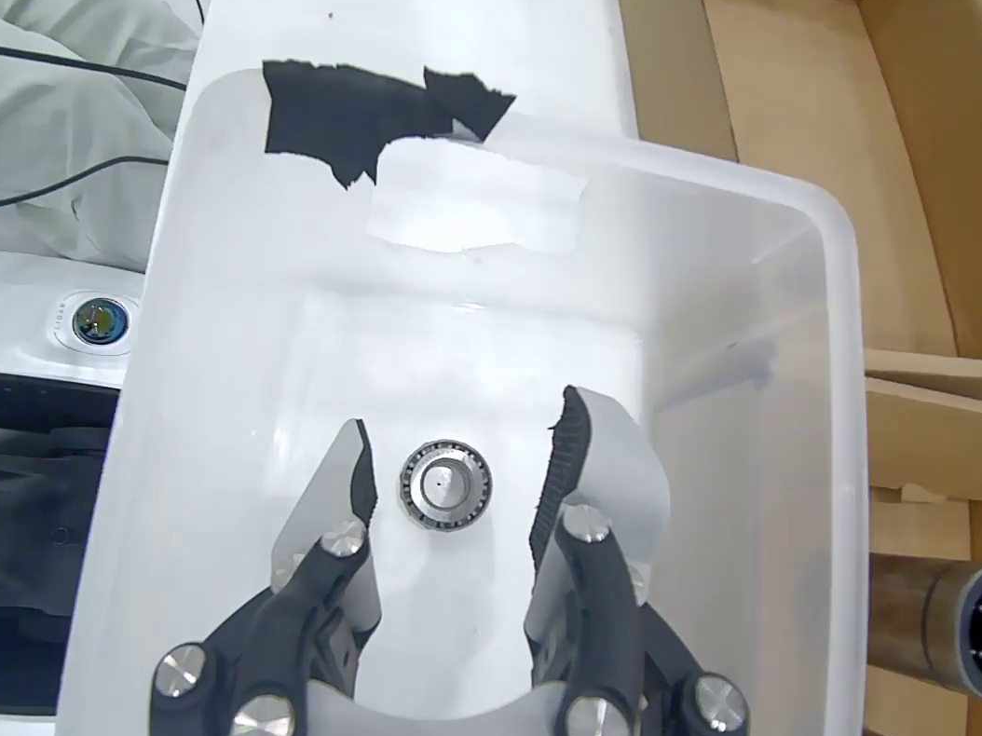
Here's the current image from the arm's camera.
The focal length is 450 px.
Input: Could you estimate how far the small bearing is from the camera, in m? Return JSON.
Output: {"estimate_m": 0.193}
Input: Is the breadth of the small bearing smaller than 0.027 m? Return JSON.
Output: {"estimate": false}
